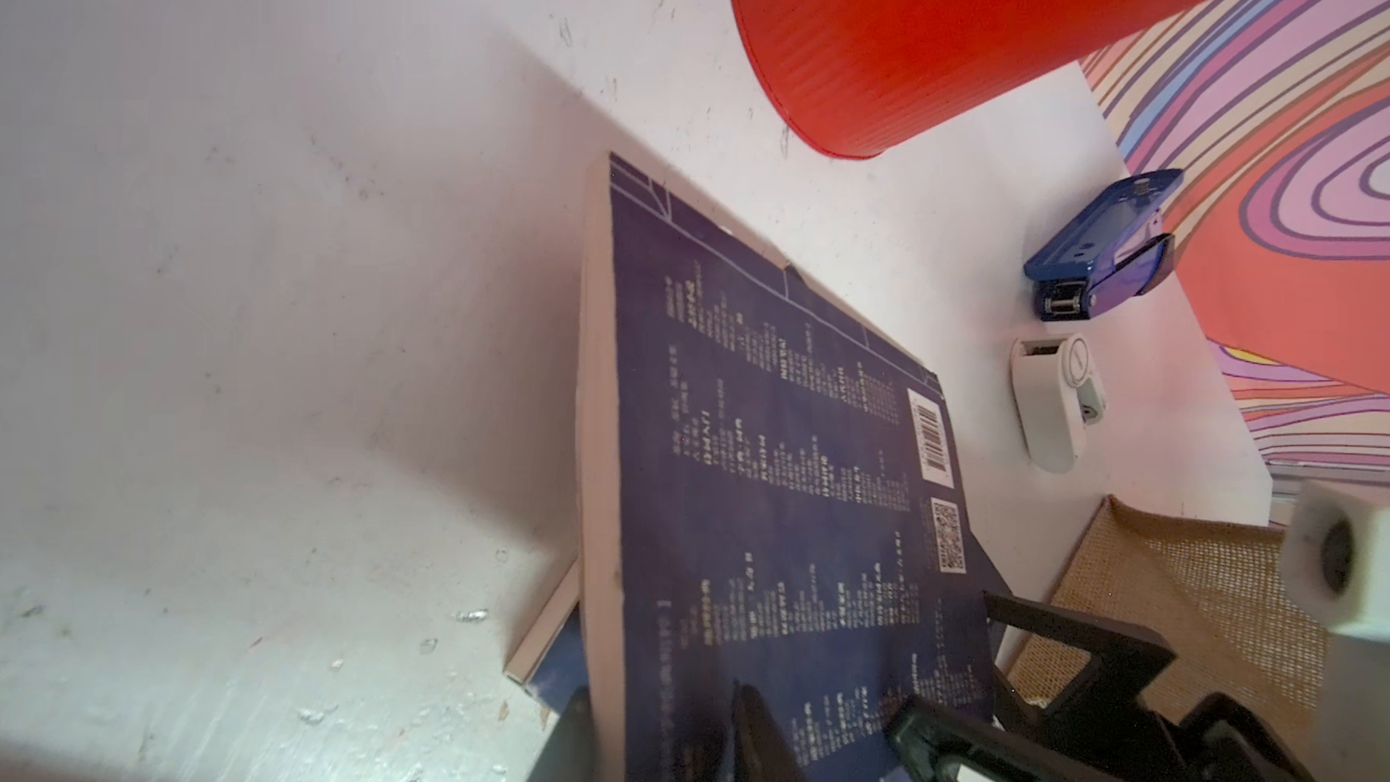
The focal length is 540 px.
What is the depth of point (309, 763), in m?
0.119
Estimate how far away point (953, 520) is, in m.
0.215
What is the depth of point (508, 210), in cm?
14.2
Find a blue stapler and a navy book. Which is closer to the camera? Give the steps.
Blue stapler: pixel (1108, 257), depth ~ 29.5 cm
Navy book: pixel (773, 513), depth ~ 12.1 cm
Comparison: 12.1 < 29.5
Answer: navy book
